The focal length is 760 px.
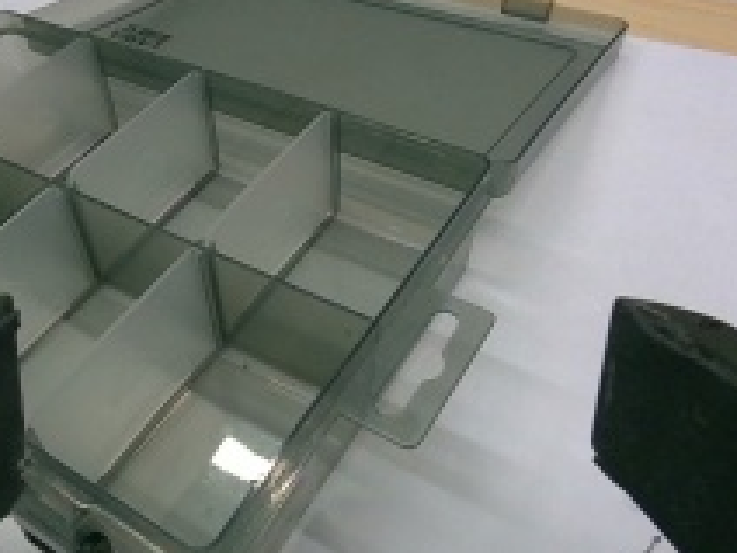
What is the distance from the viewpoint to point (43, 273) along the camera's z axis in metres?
0.202

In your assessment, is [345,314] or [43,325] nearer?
[345,314]

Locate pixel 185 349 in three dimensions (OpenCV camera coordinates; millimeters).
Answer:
(-48, 19, 194)

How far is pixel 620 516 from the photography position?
0.607 feet

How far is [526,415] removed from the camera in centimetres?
20.3

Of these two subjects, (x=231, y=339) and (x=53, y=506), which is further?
(x=231, y=339)

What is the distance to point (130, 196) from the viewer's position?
0.227 m

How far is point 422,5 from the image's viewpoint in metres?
0.338

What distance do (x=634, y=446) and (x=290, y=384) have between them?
12.1cm

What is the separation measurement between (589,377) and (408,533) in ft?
0.221

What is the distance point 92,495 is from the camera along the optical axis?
134 mm

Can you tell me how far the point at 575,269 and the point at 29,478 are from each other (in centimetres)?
16.6

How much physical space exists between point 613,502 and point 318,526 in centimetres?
6.9

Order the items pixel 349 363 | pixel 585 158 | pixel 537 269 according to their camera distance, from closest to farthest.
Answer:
pixel 349 363
pixel 537 269
pixel 585 158

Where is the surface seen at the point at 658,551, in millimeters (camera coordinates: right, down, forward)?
(64, 62, 180)

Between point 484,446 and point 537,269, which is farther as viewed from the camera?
point 537,269

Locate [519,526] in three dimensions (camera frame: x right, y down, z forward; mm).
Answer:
(34, 58, 182)

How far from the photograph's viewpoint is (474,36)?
32.2cm

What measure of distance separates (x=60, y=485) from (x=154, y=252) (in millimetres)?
77

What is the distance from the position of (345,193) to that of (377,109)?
54 millimetres

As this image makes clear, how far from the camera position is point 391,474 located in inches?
7.43

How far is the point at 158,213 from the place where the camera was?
244 mm

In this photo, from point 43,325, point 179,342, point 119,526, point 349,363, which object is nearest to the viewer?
point 119,526
